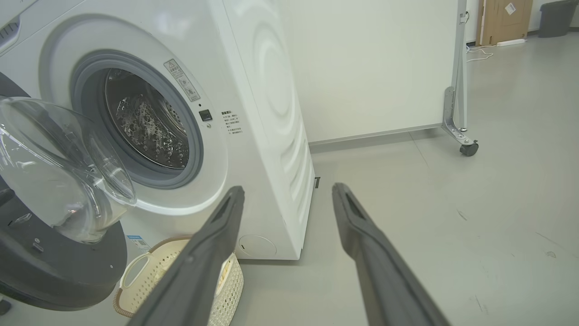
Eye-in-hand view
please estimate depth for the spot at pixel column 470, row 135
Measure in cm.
~97.5 centimetres
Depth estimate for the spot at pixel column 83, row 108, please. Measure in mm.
~498 millimetres
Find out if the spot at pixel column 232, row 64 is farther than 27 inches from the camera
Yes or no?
No
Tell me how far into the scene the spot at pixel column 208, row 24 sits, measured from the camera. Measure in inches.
~13.3 inches
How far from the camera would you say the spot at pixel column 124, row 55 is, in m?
~0.410 metres
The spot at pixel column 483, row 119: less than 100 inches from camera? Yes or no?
Yes
